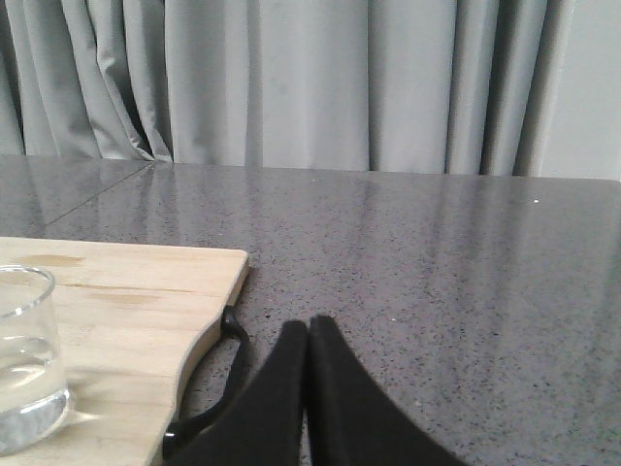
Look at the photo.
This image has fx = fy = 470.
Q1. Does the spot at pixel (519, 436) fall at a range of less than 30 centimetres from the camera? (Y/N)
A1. Y

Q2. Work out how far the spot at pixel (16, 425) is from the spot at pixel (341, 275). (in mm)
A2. Somewhere around 242 millimetres.

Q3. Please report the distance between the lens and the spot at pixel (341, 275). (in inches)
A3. I'd estimate 15.0 inches.

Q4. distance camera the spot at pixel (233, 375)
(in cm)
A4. Its depth is about 25.4 centimetres.

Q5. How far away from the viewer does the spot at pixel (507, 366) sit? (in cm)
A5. I'd estimate 27.9 centimetres.

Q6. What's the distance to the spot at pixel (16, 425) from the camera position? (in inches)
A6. 7.4 inches, roughly.

